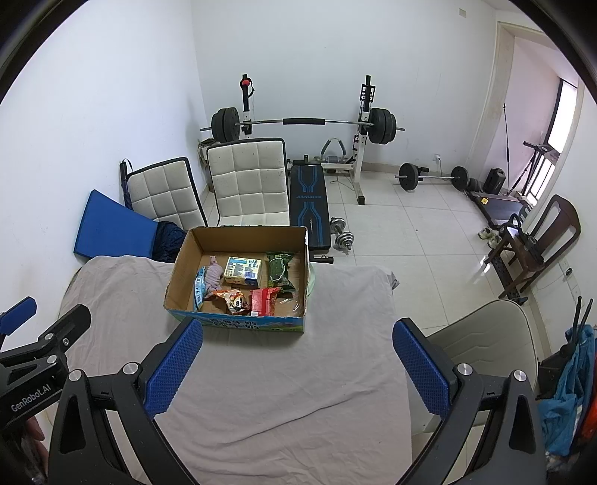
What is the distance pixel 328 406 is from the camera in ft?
1.356

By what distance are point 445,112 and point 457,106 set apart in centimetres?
17.6

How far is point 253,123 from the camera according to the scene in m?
1.630

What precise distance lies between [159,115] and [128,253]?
93.9 cm

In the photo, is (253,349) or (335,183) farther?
(335,183)

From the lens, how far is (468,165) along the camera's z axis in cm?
206.4

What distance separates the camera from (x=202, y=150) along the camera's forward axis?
5.760ft

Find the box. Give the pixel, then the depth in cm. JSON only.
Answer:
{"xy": [238, 324], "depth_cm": 48.9}

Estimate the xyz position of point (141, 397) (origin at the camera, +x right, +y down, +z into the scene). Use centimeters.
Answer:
(-5.4, 5.1, 5.4)

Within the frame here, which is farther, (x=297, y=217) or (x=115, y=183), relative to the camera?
(x=297, y=217)

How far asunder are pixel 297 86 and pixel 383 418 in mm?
2194

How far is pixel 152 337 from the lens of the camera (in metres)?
0.505

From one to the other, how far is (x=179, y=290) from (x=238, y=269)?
169 mm

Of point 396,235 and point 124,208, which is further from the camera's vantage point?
point 396,235

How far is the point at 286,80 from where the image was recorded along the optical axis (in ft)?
5.152

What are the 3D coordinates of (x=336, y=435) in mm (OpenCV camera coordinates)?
(83, 387, 369)

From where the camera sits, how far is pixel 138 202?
0.978 meters

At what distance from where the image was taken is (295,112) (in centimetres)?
181.6
